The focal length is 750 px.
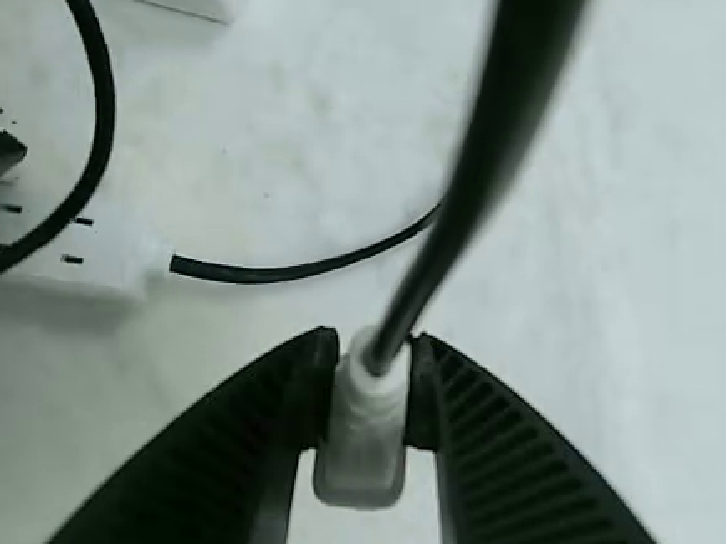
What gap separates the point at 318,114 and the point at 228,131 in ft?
0.096

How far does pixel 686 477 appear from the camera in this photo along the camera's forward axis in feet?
0.697

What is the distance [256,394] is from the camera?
0.116m

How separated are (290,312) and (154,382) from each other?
4.4cm

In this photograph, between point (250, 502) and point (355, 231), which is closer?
point (250, 502)

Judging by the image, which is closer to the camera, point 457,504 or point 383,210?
point 457,504

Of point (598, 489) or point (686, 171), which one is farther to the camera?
point (686, 171)

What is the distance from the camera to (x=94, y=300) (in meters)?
0.233

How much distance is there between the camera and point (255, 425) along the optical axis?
109 millimetres

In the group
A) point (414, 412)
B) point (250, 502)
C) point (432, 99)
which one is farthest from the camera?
point (432, 99)

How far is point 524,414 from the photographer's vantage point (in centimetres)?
11.0

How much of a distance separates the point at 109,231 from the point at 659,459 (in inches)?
6.99

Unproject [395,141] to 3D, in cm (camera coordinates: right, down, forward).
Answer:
(1.0, -4.2, 24.0)

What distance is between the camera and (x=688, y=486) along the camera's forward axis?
21.2 cm

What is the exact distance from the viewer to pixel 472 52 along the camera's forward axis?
0.806 ft

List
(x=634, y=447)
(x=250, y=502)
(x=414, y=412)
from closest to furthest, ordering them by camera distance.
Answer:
(x=250, y=502) → (x=414, y=412) → (x=634, y=447)

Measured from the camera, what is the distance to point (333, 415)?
12.6 centimetres

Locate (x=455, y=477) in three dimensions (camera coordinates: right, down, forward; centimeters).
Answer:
(1.2, 2.7, 9.9)

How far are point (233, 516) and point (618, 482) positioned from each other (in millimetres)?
154

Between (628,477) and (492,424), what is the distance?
0.124 meters

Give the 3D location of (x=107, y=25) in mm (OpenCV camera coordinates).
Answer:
(-84, -81, 254)

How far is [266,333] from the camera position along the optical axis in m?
0.228

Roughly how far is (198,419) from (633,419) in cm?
15.0
